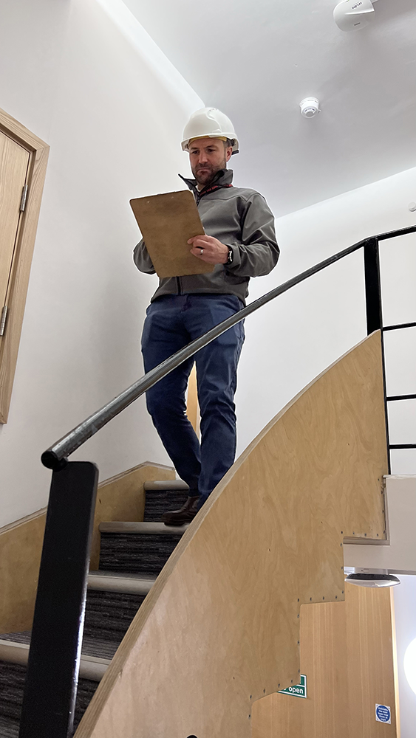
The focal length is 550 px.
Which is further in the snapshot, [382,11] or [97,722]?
[382,11]

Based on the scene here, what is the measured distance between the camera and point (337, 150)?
11.8 ft

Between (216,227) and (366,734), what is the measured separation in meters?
3.84

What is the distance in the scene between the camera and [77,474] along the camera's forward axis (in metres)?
0.75

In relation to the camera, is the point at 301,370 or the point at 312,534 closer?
the point at 312,534

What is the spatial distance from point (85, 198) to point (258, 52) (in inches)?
55.3

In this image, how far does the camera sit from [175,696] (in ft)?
3.15

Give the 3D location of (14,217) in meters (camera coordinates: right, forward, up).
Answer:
(-0.67, 1.92, 0.53)

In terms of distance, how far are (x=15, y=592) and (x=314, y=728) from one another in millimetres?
3417

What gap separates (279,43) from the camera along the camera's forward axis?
2869 millimetres

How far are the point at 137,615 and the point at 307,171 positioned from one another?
11.4 feet

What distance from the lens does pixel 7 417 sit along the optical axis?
1797 mm

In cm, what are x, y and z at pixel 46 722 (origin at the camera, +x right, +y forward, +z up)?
(-20, 69, -44)

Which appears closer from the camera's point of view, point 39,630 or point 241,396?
point 39,630

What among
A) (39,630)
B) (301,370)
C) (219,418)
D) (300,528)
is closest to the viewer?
(39,630)

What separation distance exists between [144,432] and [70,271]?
78 centimetres

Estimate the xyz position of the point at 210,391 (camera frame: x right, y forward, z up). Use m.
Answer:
(0.01, 1.73, -0.07)

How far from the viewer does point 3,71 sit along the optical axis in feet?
6.32

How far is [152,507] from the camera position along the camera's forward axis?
2273mm

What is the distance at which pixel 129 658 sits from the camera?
0.88 metres

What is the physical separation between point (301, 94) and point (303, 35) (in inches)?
15.1

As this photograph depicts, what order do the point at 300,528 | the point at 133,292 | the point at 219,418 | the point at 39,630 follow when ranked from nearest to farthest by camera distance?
the point at 39,630
the point at 300,528
the point at 219,418
the point at 133,292

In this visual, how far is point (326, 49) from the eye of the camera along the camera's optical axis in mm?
2891
